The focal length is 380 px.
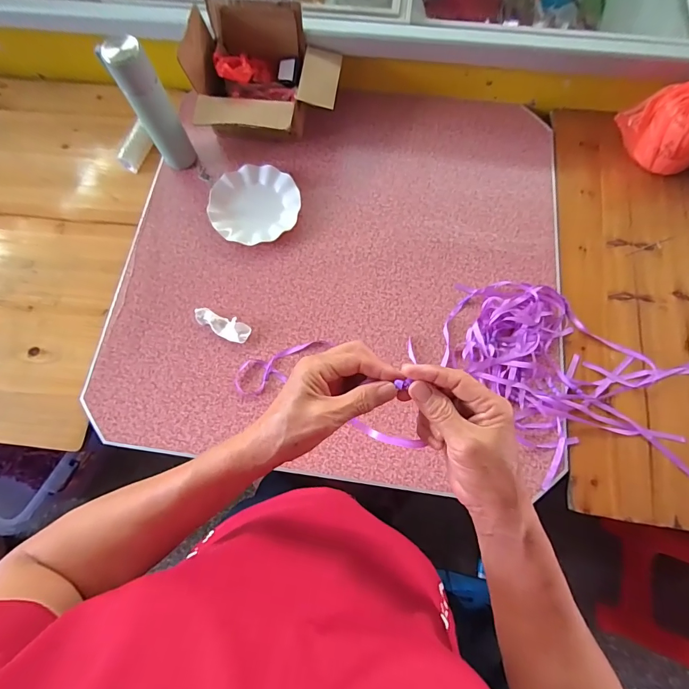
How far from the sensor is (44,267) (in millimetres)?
776

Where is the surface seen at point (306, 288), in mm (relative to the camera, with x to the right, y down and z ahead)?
(-74, -109, 725)

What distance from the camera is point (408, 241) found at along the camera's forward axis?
750 millimetres

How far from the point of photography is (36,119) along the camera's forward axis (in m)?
0.828

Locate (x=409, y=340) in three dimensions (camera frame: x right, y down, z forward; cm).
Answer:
(11.7, -0.9, 69.5)

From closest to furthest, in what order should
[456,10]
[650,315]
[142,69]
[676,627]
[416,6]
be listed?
[142,69], [650,315], [416,6], [676,627], [456,10]

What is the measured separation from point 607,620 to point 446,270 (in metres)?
1.155

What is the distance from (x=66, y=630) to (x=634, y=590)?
139.0 centimetres

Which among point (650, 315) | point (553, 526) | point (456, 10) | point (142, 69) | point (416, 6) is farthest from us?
point (553, 526)

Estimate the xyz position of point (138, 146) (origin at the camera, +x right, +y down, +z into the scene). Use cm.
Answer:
(-44.6, -43.0, 79.5)

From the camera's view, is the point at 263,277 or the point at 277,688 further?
the point at 263,277

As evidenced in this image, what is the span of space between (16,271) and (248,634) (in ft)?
2.926

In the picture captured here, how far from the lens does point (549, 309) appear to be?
698mm

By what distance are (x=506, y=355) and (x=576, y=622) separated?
0.437 metres

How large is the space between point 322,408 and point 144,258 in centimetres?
61.8

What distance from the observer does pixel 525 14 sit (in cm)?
109.0

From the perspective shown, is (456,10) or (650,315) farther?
(456,10)

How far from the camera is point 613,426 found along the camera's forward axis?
648 mm

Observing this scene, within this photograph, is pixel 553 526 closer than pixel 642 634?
No

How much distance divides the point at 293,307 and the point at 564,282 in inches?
20.79

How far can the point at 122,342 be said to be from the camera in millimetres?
696

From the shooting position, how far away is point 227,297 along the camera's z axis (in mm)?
720

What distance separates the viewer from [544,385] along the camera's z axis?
0.668 metres
